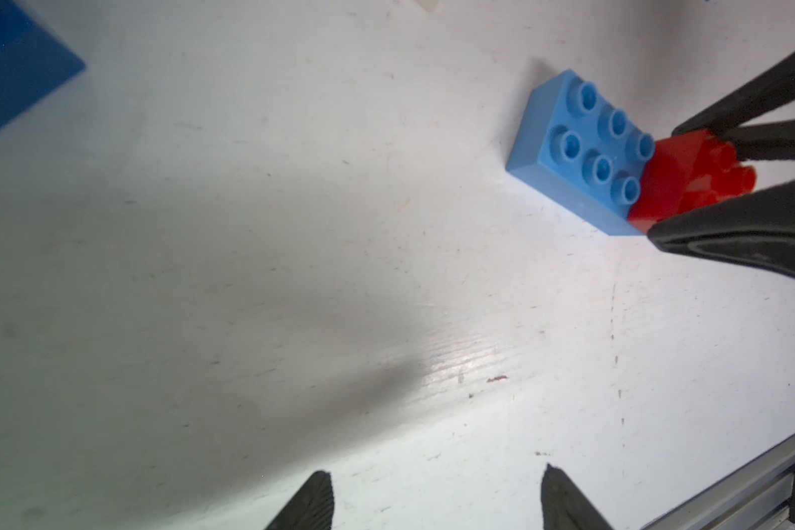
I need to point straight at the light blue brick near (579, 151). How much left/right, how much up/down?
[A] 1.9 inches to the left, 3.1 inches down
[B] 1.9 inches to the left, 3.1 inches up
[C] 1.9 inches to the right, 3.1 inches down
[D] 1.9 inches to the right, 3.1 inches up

[D] 1.9 inches to the right, 3.1 inches up

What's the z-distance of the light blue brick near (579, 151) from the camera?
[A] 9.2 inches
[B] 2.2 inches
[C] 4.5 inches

[C] 4.5 inches

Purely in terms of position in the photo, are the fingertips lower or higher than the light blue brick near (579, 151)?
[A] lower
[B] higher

[A] lower

